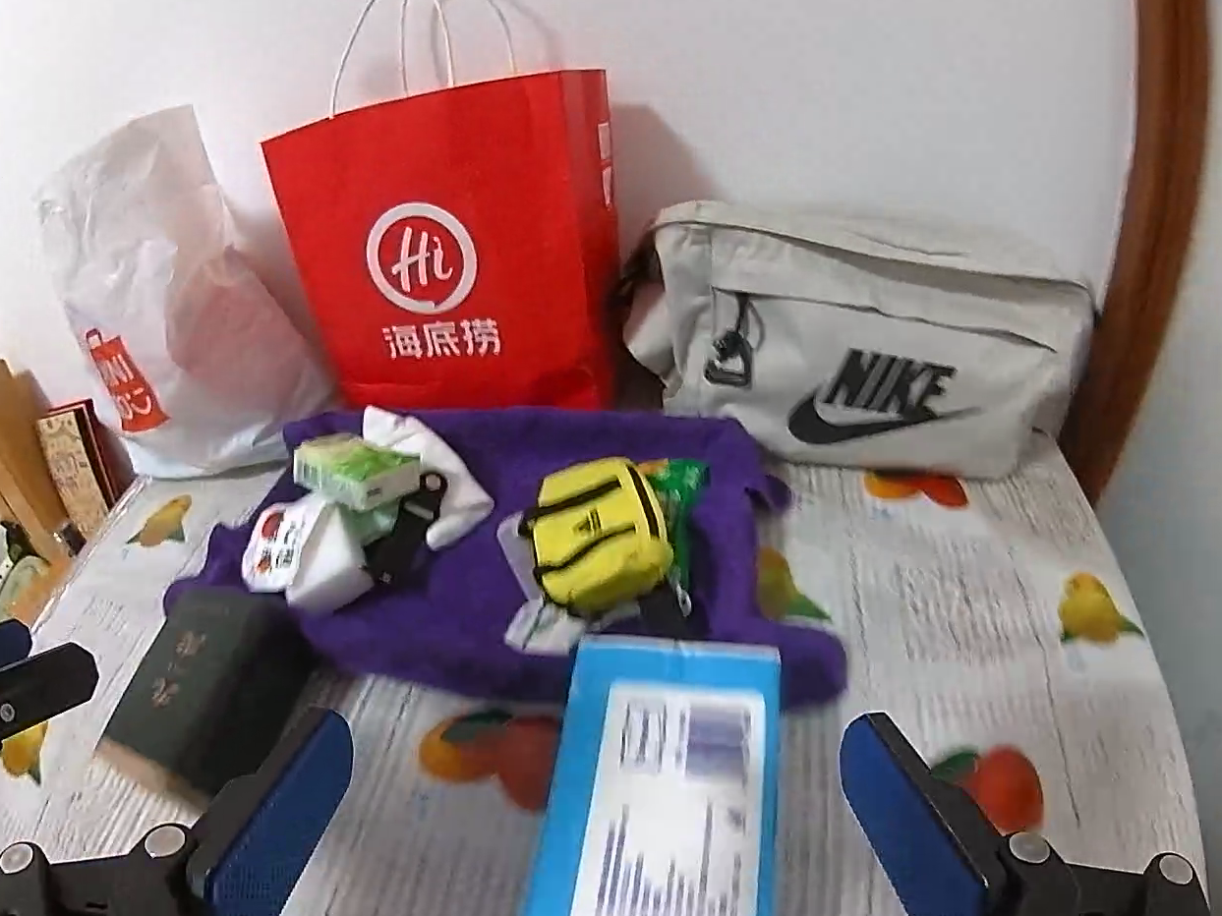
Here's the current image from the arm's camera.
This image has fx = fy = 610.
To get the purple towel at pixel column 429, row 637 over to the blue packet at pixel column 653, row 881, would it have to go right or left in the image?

Right

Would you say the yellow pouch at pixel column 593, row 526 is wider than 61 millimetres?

Yes

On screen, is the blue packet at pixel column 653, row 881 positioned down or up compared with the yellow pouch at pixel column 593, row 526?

Down

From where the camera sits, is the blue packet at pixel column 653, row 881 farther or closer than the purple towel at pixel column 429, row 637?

Closer

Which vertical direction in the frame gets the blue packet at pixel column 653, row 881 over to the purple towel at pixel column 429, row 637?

Up

